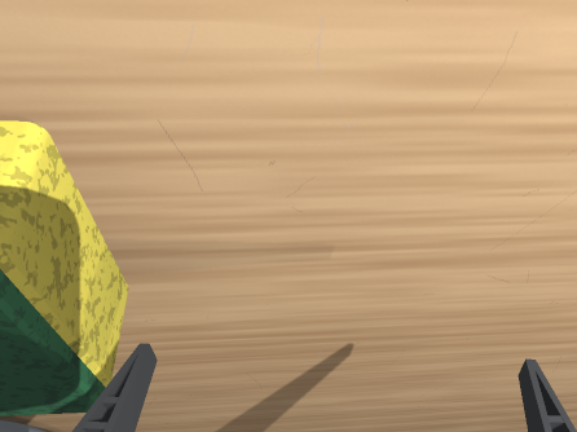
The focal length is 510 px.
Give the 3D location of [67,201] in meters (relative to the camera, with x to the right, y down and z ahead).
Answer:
(-0.049, -0.003, 0.124)

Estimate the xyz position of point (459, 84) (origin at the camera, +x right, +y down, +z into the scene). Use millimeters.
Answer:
(36, -28, 105)

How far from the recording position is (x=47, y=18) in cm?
9.7

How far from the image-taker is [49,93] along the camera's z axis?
0.110m

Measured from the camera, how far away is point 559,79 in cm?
10.4

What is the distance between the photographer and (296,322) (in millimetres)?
195

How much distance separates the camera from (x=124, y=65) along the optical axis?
104mm

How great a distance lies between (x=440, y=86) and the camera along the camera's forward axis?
10.6 cm

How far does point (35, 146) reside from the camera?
111 mm

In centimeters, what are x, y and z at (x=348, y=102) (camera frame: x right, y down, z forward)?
(1.3, -2.4, 11.0)

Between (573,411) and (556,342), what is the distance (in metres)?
0.141

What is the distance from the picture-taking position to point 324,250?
0.155 metres

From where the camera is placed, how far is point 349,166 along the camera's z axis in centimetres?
12.5
